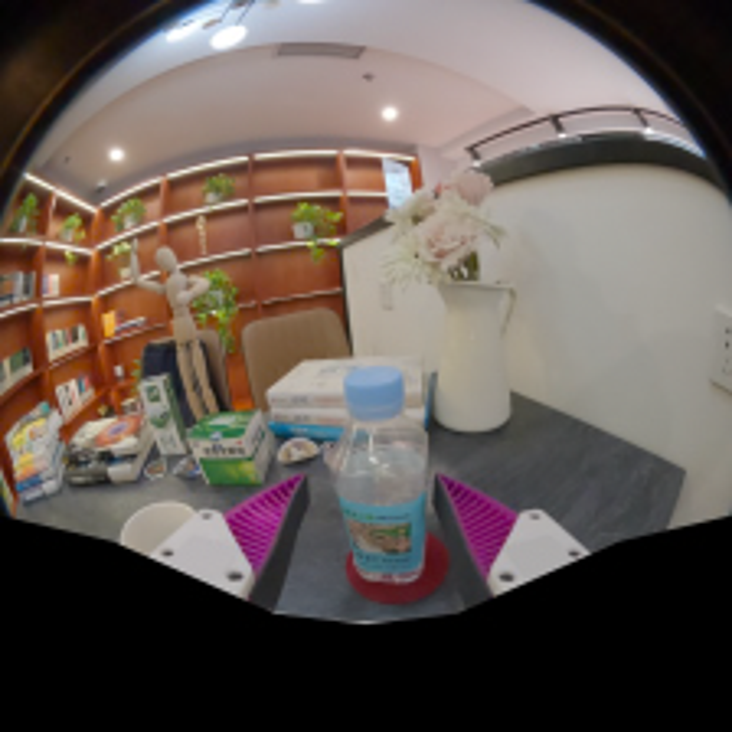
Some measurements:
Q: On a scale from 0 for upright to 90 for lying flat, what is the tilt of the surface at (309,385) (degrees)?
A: 89 deg
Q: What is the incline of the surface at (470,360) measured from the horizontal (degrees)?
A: 81 deg
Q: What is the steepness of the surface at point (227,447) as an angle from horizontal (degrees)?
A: 90 deg
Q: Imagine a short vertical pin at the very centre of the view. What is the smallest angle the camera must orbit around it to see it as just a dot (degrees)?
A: 72 deg
